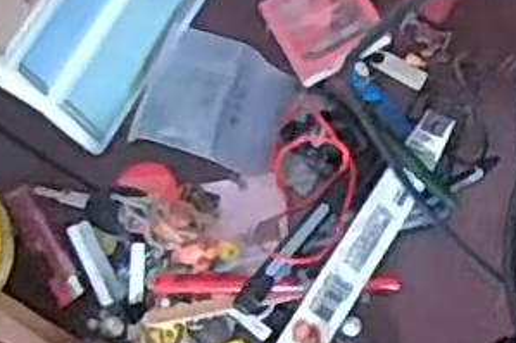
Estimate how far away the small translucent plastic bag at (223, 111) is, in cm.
62.4
